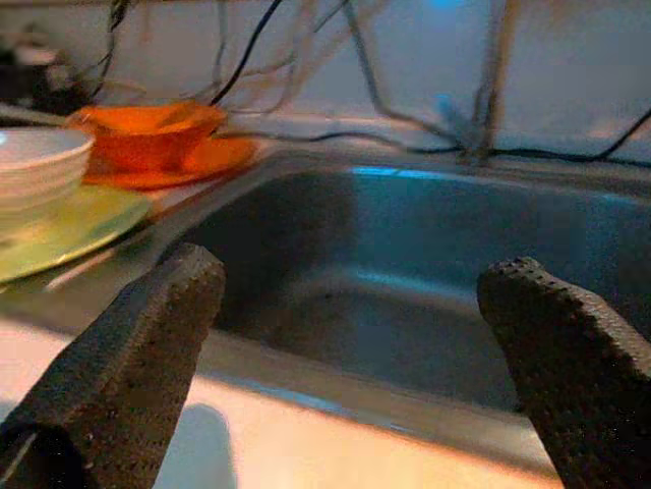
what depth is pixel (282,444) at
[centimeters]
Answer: 16.1 cm
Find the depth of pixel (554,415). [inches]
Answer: 3.0 in
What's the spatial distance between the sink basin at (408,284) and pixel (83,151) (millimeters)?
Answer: 399 mm
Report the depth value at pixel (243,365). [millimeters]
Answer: 199 mm
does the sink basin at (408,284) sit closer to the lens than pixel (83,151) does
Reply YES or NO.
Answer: NO
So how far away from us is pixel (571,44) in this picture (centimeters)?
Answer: 46.5 cm
